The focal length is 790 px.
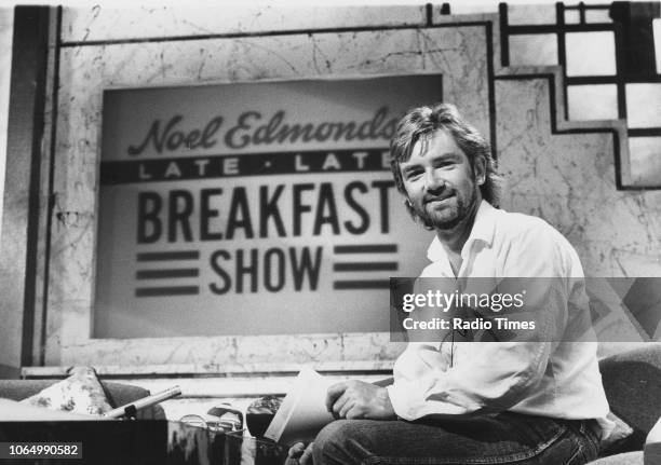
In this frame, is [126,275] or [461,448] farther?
[126,275]

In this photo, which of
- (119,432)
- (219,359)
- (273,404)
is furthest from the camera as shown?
(219,359)

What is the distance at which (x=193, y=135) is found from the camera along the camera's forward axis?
3.29 meters

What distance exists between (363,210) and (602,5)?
1.24 metres

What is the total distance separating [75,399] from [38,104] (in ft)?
4.31

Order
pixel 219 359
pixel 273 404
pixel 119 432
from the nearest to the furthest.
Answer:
1. pixel 119 432
2. pixel 273 404
3. pixel 219 359

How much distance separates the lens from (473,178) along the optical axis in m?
1.88

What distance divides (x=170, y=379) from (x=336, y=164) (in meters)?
1.07

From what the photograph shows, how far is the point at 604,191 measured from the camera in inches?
119

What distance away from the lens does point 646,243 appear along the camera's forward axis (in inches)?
117

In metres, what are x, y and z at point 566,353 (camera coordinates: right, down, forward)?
(0.46, 0.24, 1.54)

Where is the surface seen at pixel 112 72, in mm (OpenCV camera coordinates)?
(-912, -670, 3316)

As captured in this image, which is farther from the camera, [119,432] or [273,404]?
[273,404]

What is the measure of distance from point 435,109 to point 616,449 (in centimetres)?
94

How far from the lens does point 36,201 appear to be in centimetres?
323

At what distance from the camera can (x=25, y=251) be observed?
125 inches

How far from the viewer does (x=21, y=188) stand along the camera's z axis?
3.22 meters

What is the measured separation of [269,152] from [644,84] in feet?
4.89

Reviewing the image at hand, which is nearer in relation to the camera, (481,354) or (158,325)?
(481,354)

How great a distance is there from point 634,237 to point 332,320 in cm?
119

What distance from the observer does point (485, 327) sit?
5.55ft

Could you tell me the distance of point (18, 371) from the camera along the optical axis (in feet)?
10.2

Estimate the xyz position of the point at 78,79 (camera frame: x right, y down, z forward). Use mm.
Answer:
(-1059, -644, 3324)
